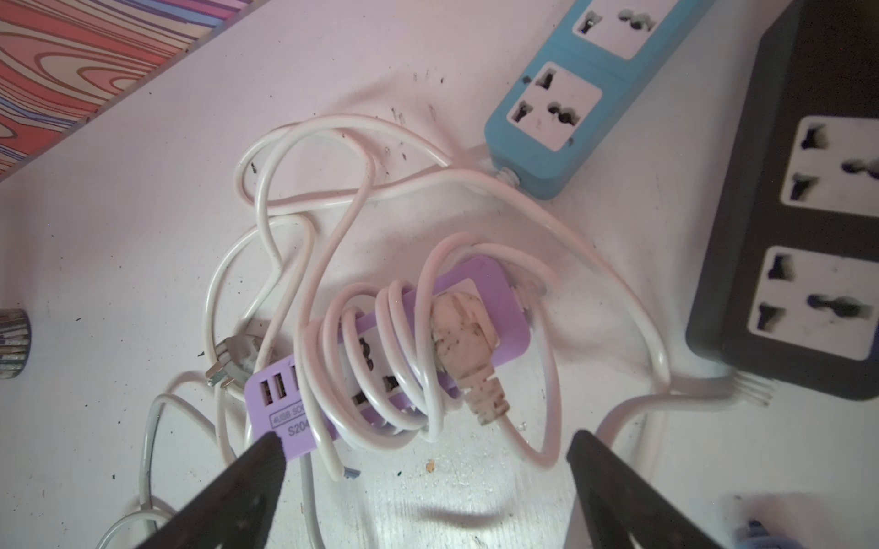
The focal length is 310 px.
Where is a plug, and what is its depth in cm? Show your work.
Position in the image: (462, 328)
Edges: (438, 363), (491, 354)
Span in the image = √((491 - 438)² + (363 - 354)²) = 54 px
Physical span ≈ 2.2 cm
Depth = focal length × physical span / span in the image = 310 × 2.2 / 54 = 12.6 cm
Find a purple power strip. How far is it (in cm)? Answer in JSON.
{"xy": [276, 412], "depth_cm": 17.4}
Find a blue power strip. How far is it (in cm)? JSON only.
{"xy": [611, 42], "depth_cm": 16.1}
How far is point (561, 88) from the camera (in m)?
0.17
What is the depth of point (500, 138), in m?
0.17
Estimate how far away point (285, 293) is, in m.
0.25
